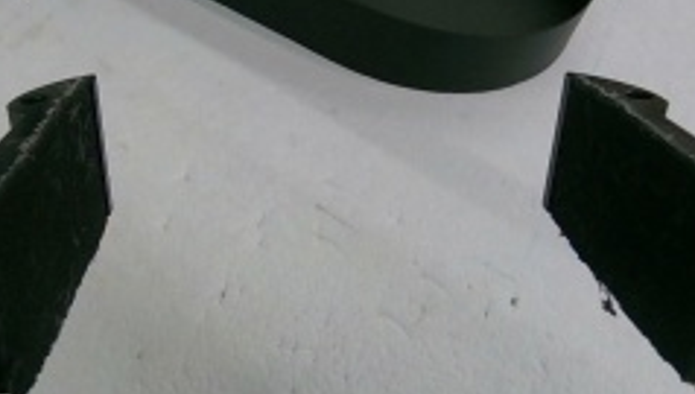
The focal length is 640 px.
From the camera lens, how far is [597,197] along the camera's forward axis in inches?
4.10

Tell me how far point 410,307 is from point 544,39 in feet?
0.378

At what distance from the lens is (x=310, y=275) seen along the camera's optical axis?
0.619 feet

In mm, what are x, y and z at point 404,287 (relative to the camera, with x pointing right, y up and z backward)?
(16, -26, -194)

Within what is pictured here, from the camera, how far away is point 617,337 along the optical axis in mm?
201

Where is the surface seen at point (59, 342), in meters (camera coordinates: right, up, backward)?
(-0.075, -0.038, -0.160)

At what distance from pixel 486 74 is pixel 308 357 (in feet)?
0.420

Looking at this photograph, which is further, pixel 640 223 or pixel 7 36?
pixel 7 36

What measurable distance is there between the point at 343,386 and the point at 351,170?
73mm

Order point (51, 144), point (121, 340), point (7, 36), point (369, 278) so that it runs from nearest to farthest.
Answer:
point (51, 144) → point (121, 340) → point (369, 278) → point (7, 36)

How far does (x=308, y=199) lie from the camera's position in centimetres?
20.4

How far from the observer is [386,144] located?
225 mm

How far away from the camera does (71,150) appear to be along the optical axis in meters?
0.092

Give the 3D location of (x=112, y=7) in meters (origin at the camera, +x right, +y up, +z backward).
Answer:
(-0.092, 0.075, -0.236)

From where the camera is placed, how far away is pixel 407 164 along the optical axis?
222mm

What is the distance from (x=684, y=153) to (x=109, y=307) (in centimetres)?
14.0

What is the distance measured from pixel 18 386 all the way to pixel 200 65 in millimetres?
170

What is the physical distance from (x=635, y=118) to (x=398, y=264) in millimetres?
111

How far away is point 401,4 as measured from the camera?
27.6cm

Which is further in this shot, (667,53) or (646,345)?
(667,53)

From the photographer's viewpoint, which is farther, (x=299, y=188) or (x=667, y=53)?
(x=667, y=53)

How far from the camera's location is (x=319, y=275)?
0.622ft

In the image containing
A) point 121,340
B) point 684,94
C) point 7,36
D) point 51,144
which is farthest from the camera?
point 684,94
